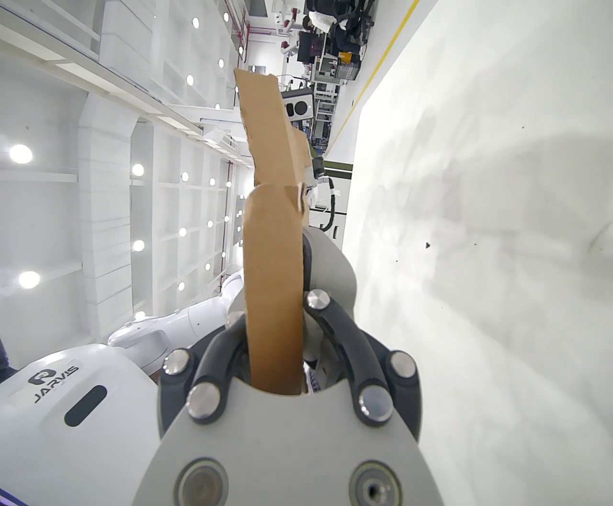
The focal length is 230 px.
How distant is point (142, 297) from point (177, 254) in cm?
125.8

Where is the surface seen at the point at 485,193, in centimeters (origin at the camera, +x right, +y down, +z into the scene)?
(16.2, -4.2, 19.2)

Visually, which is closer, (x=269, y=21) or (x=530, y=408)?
(x=530, y=408)

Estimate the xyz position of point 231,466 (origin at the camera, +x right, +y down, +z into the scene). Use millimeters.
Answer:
(-15, 49, 46)

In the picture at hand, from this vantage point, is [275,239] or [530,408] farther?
[530,408]

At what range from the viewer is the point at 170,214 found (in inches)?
207.21

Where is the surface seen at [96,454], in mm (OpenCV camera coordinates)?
(-271, 282, 264)

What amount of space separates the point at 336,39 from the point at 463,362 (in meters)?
3.287

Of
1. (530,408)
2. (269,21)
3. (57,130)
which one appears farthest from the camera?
(269,21)

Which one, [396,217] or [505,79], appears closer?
[505,79]

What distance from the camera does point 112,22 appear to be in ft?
10.318

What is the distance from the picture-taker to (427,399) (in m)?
0.242

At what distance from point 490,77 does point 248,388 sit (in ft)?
0.968

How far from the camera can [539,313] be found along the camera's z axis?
0.134 meters

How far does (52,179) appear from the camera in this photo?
3312 mm

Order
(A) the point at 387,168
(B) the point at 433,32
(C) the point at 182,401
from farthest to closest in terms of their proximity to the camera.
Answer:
(A) the point at 387,168, (B) the point at 433,32, (C) the point at 182,401

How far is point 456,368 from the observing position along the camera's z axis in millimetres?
205

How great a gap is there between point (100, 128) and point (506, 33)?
209.31 inches

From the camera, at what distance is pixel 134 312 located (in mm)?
4633

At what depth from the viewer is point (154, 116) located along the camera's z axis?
4266 mm

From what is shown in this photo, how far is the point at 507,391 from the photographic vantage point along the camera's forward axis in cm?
14.8

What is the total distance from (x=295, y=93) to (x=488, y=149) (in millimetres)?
241

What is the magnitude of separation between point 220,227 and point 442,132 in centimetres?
734.2
